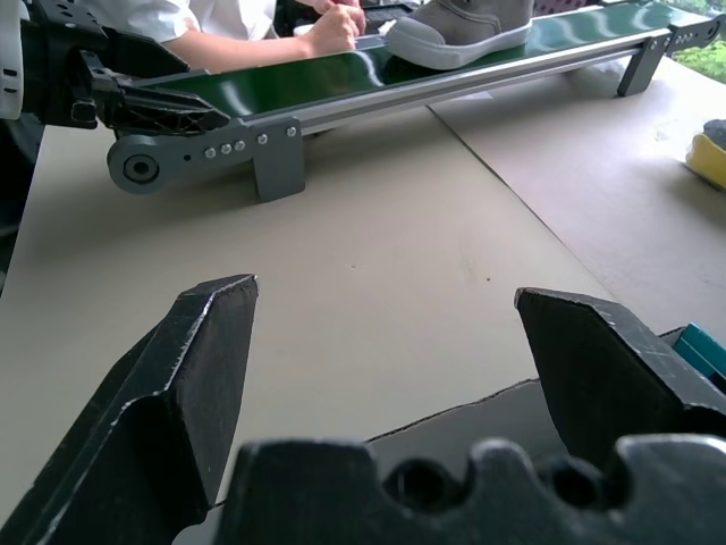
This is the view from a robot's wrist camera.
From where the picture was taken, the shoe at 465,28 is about 37.2 cm away.
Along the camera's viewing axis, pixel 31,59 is 23.6 cm out.
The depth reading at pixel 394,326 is 26.1 cm.
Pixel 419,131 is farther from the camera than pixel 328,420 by 21.1 cm.
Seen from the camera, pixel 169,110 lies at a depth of 24.9 cm.
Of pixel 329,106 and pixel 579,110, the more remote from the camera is pixel 579,110.
